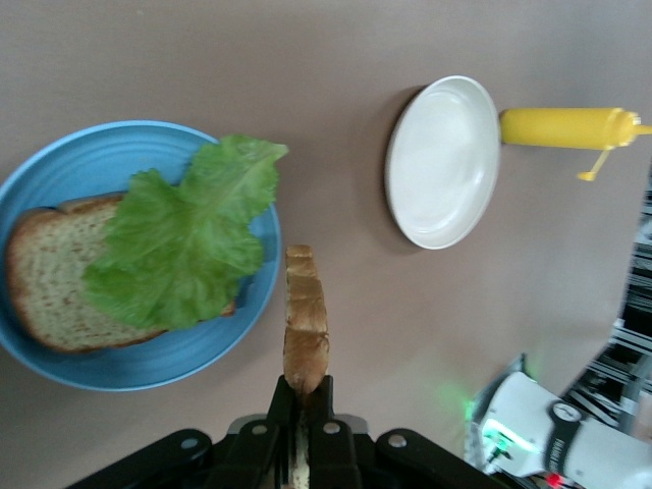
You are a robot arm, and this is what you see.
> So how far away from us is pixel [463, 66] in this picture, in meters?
about 0.465 meters
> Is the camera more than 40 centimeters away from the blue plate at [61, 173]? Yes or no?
no
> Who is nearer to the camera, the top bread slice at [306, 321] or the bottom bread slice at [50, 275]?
the top bread slice
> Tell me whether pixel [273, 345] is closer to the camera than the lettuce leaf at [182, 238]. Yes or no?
no
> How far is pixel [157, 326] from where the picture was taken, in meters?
about 0.299 meters
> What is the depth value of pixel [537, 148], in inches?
about 24.4 inches
